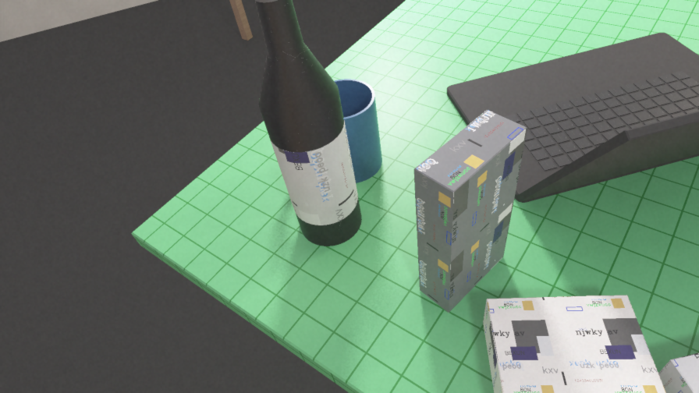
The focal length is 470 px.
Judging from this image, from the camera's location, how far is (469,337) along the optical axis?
1.484ft

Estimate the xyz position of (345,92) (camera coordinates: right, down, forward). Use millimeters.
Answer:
(-5, -134, 600)

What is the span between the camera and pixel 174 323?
1512mm

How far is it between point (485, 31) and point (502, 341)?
596 mm

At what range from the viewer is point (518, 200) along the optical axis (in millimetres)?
551

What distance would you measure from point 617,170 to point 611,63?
27.4 centimetres

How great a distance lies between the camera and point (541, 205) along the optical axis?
547 millimetres

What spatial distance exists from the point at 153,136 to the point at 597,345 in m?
2.189

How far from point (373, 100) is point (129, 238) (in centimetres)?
153.9

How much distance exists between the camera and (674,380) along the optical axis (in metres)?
0.377

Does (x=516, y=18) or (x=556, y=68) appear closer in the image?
(x=556, y=68)

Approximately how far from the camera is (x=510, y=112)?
646 mm

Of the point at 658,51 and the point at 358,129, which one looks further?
the point at 658,51

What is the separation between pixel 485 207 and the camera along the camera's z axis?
397mm

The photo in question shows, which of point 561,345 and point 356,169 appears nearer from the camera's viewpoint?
point 561,345

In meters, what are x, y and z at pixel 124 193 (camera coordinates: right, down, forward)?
(-0.946, -0.011, 1.966)

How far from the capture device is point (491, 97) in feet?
2.211
